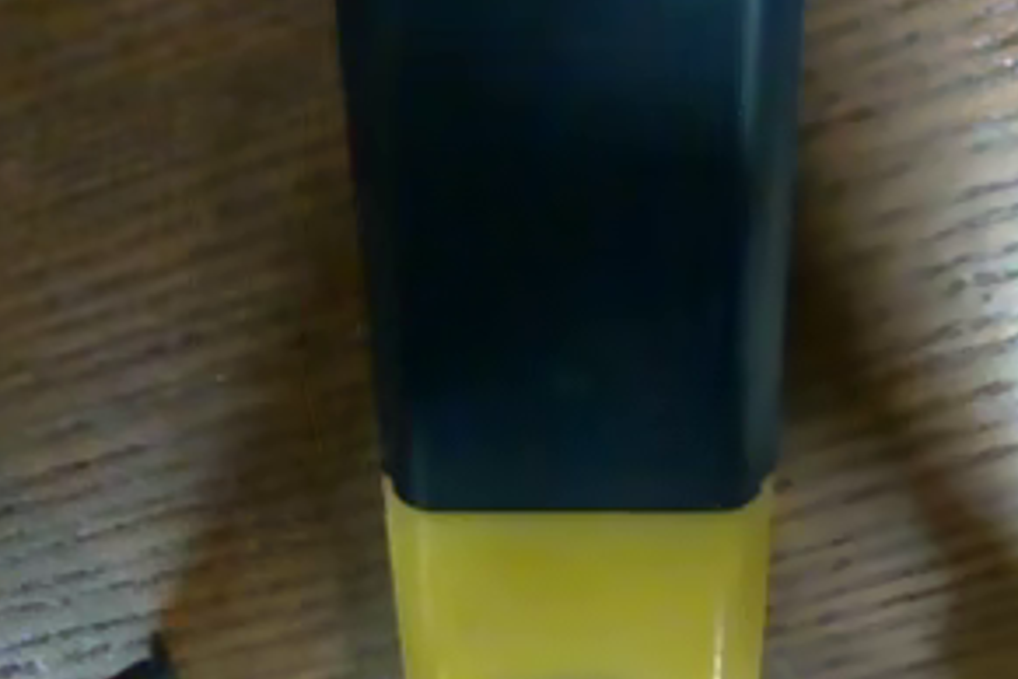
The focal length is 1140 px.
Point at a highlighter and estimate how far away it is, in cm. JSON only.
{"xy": [564, 12], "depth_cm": 5.8}
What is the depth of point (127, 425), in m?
0.087
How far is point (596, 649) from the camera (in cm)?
7.3
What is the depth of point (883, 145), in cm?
7.8
